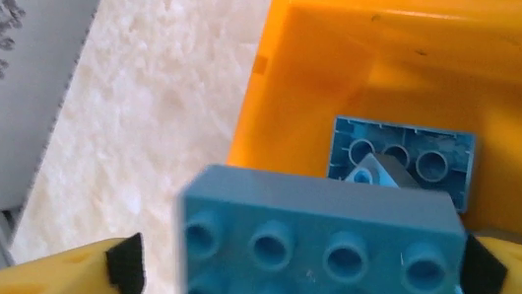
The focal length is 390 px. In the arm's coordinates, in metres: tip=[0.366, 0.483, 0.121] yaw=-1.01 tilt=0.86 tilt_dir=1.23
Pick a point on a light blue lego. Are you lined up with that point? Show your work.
Light blue lego: at (323, 250)
Spot straight below the gripper: (301, 257)
Error right in the image ≈ 0.009 m
Error up in the image ≈ 0.004 m
Image right, in the arm's axes = (cos(yaw), sin(yaw)) = (cos(-1.01), sin(-1.01)) = (0.532, -0.847)
Image up, in the arm's axes = (-sin(yaw), cos(yaw)) = (0.847, 0.532)
Move = error right · image right + error up · image up = 0.009 · (0.532, -0.847) + 0.004 · (0.847, 0.532) = (0.008, -0.005) m
Target = tip + move = (0.366, 0.483) + (0.008, -0.005) = (0.374, 0.478) m
Length of the move = √(0.008² + (-0.005)²) = 0.009 m
Lined up (within 0.02 m)? 0.009 < 0.02, so yes
